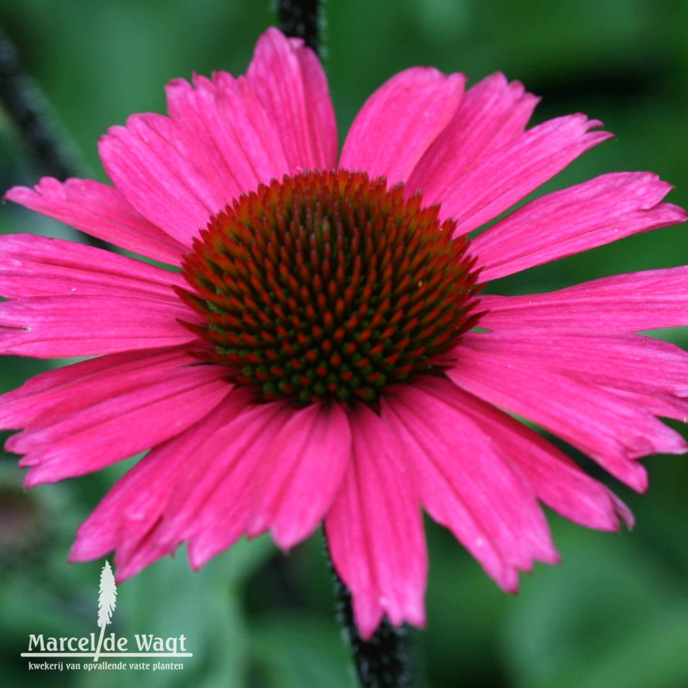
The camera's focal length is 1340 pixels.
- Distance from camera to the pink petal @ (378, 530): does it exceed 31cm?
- No.
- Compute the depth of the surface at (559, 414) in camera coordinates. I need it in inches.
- About 7in from the camera.
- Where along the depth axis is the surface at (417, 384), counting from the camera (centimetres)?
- About 20cm from the camera.
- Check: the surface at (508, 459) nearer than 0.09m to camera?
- No.
